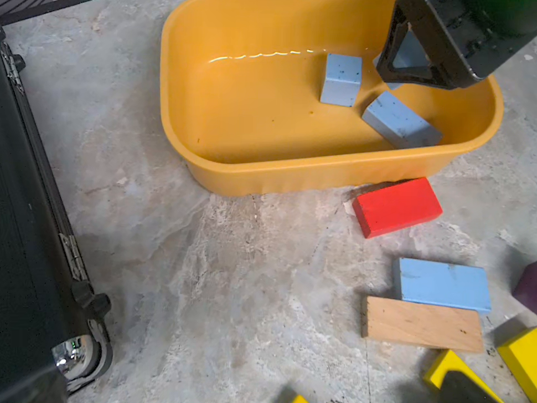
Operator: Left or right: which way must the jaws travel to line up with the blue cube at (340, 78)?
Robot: right
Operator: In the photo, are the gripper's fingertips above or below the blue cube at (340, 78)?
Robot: Below.
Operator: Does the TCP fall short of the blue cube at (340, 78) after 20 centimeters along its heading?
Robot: Yes.
